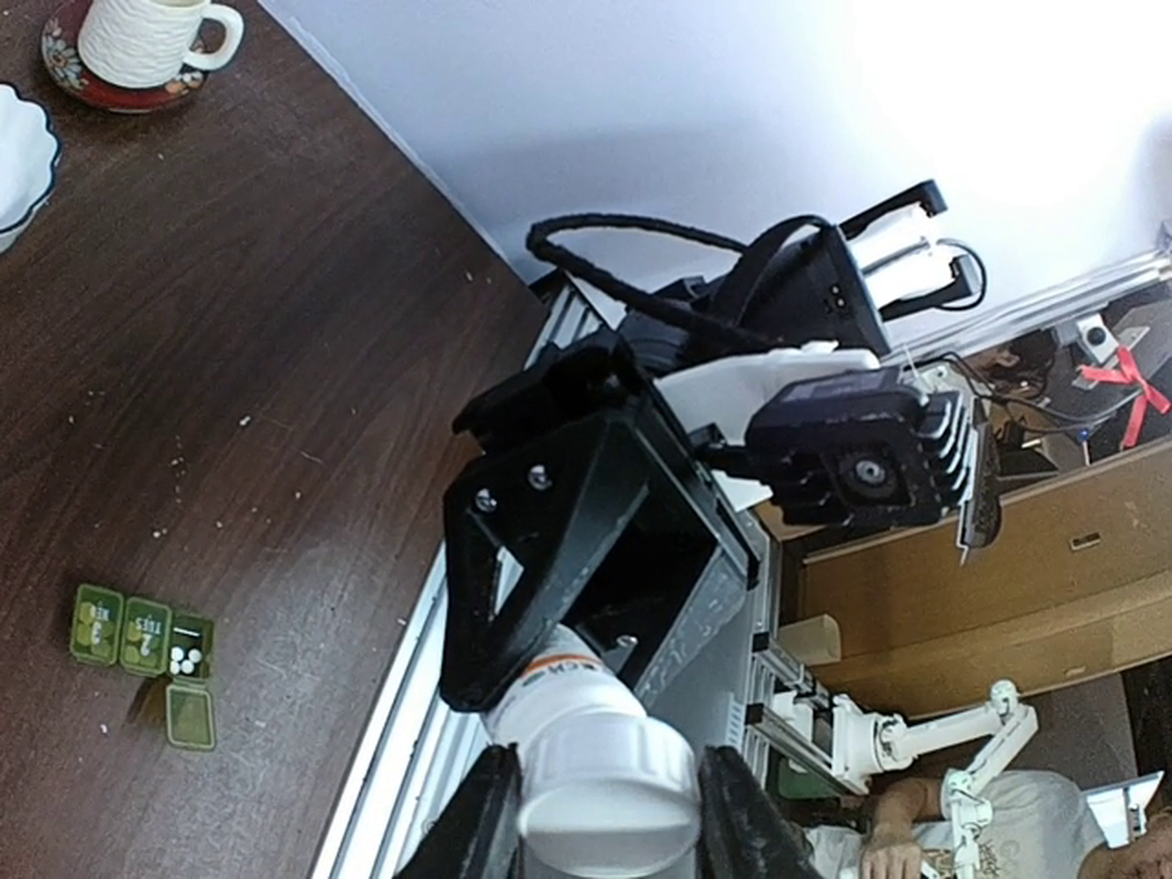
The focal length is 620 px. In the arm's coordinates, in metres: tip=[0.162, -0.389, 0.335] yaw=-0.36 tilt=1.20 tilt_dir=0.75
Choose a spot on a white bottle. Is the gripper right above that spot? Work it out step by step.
White bottle: pixel (608, 788)
Spot straight below the gripper: (608, 777)
Error right in the picture ≈ -0.012 m
Error up in the picture ≈ -0.002 m
Picture right, in the arm's axes = (cos(yaw), sin(yaw)) = (cos(-0.36), sin(-0.36)) = (0.936, -0.352)
Picture up, in the arm's axes = (-sin(yaw), cos(yaw)) = (0.352, 0.936)
Move = error right * picture right + error up * picture up = -0.012 * (0.936, -0.352) + (-0.002) * (0.352, 0.936) = (-0.012, 0.002) m
Goal = tip + move = (0.162, -0.389) + (-0.012, 0.002) = (0.150, -0.387) m
Length of the move = sqrt((-0.012)^2 + 0.002^2) = 0.012 m
Lined up (within 0.02 m)? 0.012 < 0.02, so yes
